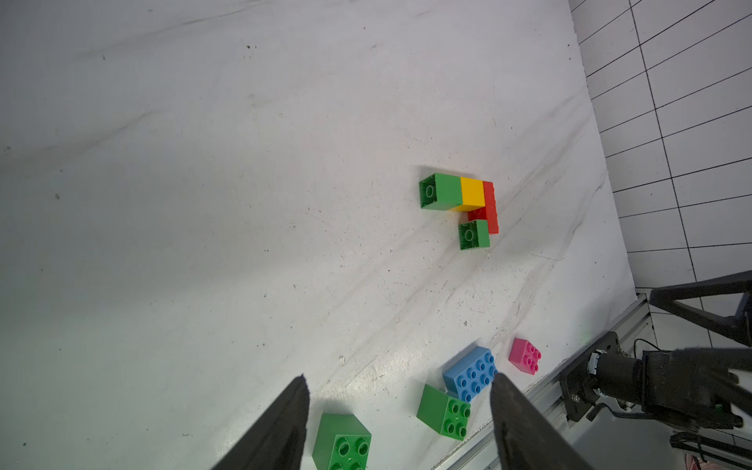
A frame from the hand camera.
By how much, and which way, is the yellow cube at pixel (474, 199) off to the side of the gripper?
103mm right, roughly.
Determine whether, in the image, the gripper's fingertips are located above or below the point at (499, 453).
The gripper's fingertips appear above the point at (499, 453) in the image.
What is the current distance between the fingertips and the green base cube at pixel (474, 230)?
About 259mm.
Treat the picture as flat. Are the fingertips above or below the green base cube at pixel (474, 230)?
The fingertips appear below the green base cube at pixel (474, 230) in the picture.
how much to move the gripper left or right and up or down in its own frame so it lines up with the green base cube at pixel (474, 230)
It's 105mm right and 53mm down.
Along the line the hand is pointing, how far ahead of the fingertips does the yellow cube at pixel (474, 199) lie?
Around 242mm forward.
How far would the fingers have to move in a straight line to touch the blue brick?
Around 237mm to the blue brick.
